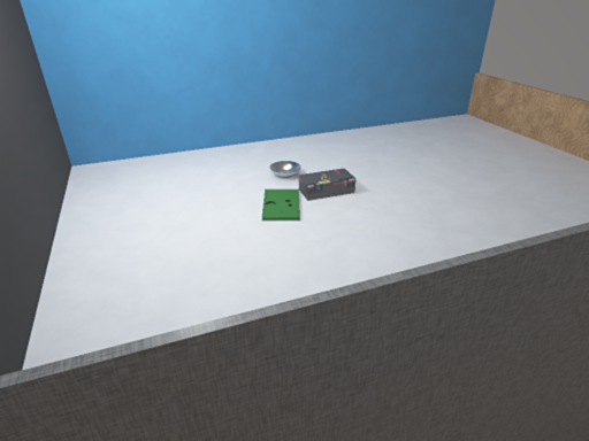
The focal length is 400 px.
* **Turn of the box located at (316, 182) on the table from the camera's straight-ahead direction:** 71°
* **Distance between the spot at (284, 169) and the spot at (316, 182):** 21.5 centimeters
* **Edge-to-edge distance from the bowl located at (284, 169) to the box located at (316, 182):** 6.4 centimeters
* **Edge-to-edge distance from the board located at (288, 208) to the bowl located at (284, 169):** 7.5 centimeters
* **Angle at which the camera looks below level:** 31°
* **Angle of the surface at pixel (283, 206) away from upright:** 88°
